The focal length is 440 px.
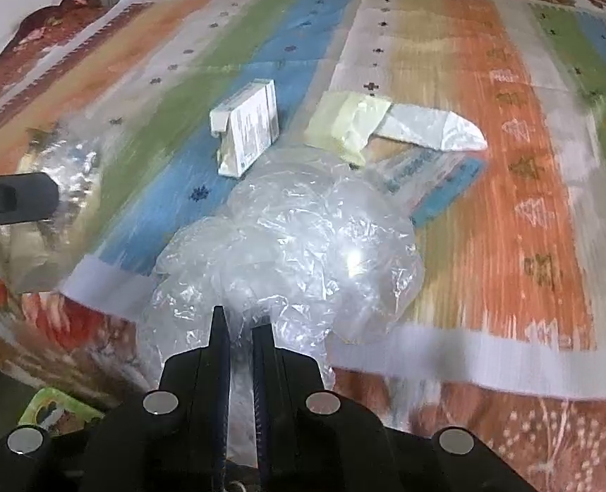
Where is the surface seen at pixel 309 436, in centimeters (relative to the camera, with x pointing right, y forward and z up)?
(0.2, 7.6, -3.6)

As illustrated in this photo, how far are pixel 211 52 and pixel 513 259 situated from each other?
1.900 ft

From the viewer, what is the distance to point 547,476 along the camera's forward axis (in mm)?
253

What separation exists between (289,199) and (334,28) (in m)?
0.66

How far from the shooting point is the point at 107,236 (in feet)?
1.28

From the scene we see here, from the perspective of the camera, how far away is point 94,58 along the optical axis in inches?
29.43

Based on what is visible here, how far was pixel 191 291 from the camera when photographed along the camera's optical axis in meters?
0.13

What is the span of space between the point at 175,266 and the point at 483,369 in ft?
0.77

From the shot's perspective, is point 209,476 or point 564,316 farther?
point 564,316

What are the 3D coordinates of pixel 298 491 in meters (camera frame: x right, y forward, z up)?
(0.001, 0.069, -0.044)

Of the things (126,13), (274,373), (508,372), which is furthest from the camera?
(126,13)

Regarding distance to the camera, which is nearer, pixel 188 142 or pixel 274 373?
pixel 274 373

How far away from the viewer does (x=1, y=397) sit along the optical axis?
0.83 meters

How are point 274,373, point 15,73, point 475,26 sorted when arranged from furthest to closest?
1. point 15,73
2. point 475,26
3. point 274,373

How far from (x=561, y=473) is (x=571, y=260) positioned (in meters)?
0.18

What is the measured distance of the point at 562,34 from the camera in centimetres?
64.1

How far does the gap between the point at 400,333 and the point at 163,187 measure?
284mm

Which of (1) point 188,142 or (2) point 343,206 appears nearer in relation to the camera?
(2) point 343,206

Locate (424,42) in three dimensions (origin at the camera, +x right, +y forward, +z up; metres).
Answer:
(0.202, 0.617, 0.315)

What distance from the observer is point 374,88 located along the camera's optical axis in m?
0.54

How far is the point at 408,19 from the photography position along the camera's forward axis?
68.7 centimetres

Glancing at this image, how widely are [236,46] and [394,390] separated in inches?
23.94

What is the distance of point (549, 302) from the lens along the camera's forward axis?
0.31 metres
